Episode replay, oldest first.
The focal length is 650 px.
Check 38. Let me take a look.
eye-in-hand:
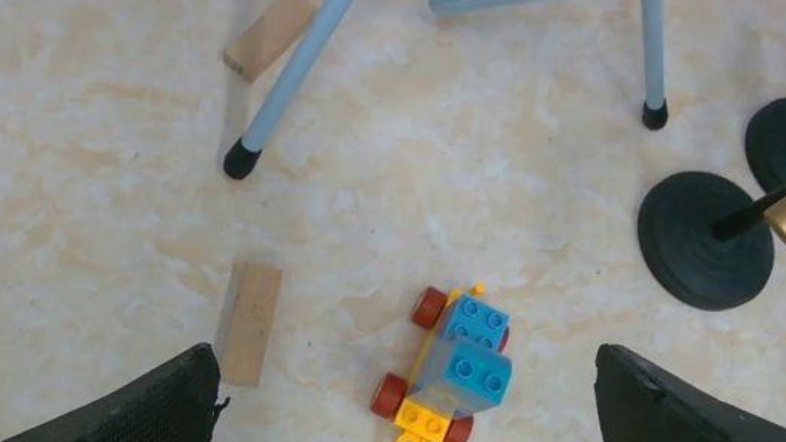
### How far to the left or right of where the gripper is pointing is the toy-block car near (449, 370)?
right by 0.8 in

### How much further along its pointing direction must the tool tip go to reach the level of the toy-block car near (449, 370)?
3.4 in

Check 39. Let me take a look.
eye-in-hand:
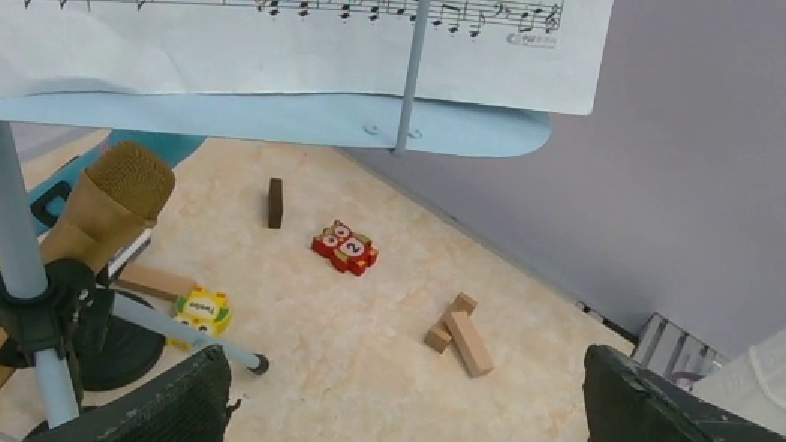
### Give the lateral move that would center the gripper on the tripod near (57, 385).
left by 7.2 in

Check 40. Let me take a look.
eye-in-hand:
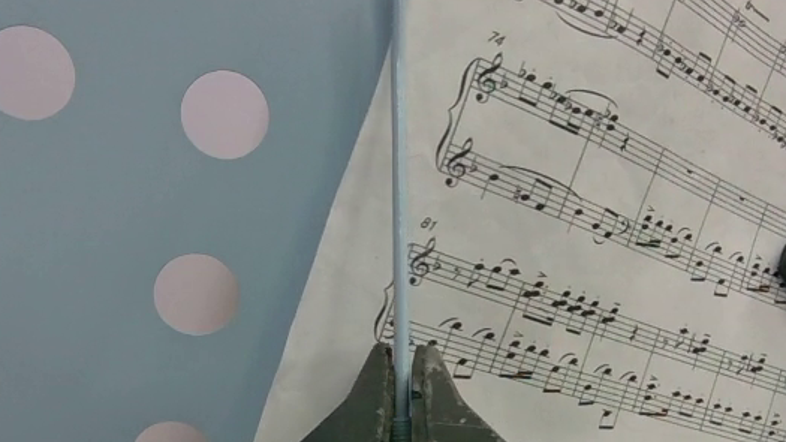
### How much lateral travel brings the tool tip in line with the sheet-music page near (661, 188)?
right by 2.7 in

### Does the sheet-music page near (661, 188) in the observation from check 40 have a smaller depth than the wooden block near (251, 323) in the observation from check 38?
yes

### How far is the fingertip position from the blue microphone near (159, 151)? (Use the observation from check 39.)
11.8 in

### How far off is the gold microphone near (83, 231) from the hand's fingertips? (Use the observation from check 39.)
11.2 in

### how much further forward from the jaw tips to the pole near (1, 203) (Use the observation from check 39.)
4.7 in

